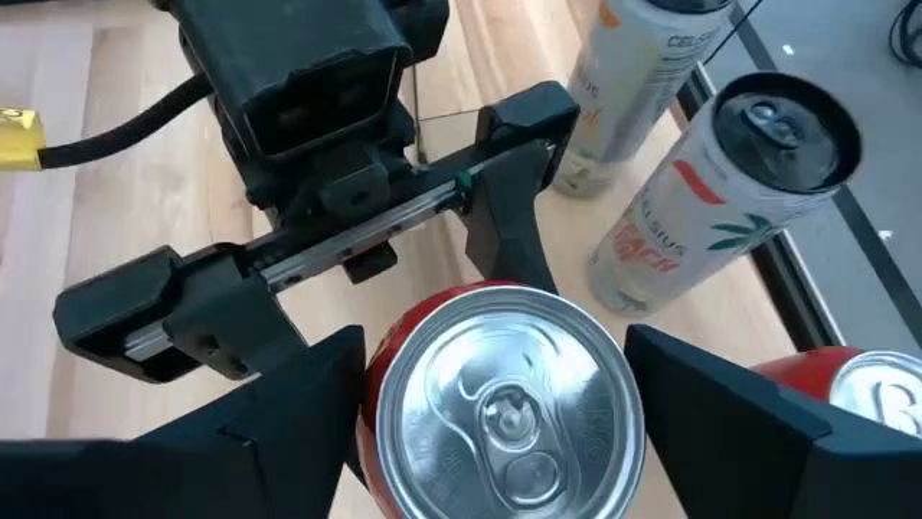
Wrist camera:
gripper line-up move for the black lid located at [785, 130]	4.4 in to the right, 1.6 in up
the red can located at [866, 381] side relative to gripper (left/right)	right
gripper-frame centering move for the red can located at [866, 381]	5.6 in to the right, 1.9 in down
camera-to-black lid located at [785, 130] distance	6.9 in
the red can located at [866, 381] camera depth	6.9 in
